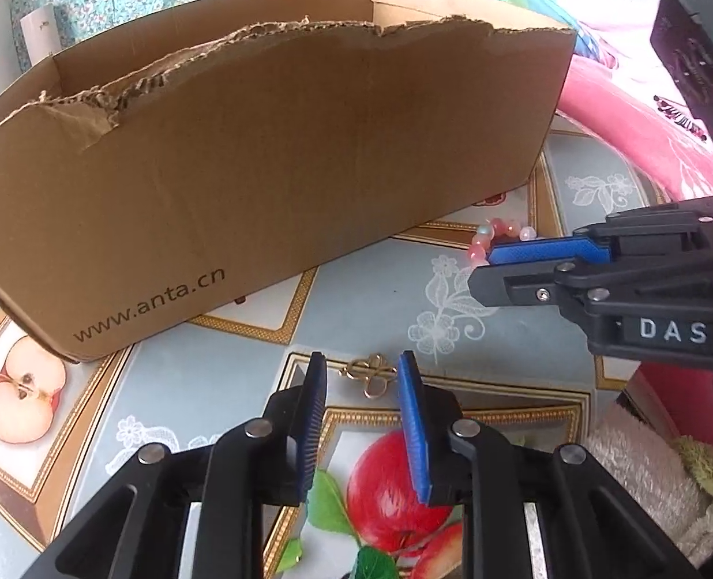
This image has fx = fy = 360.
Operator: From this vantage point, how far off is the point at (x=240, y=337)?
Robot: The point at (x=240, y=337) sits about 146 millimetres away.
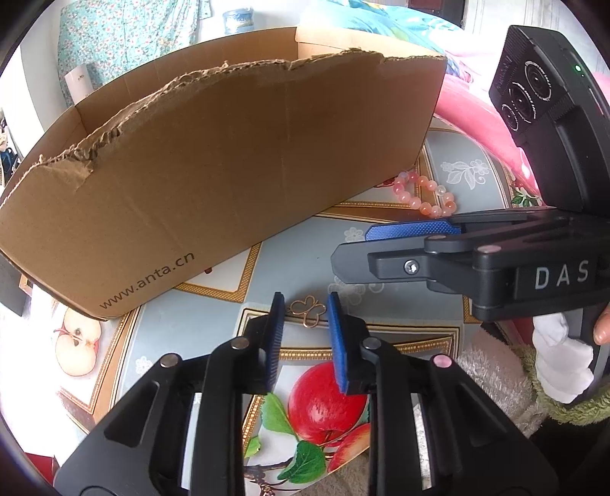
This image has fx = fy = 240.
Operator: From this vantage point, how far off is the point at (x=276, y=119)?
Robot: The point at (x=276, y=119) sits about 91 millimetres away.
